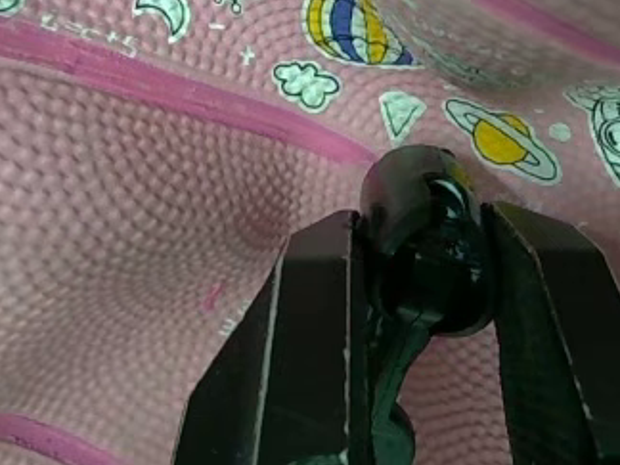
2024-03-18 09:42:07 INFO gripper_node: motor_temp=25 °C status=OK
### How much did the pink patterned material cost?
Can't tell from the photo.

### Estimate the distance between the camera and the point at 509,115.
~0.105 m

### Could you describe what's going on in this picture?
Two dark gripper jaws reach in from the bottom, with a shiny, dark, rounded object between them. Behind them is a pink, bumpy-textured surface with brighter pink bands. Doodles such as a ringed planet, a cloud and a striped balloon are printed along the top.

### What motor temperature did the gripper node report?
The gripper node reported a motor temperature of 25 °C.

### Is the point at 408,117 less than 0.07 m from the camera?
No

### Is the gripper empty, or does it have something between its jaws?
Something is between its jaws.

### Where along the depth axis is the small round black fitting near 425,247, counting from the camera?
~0.088 m

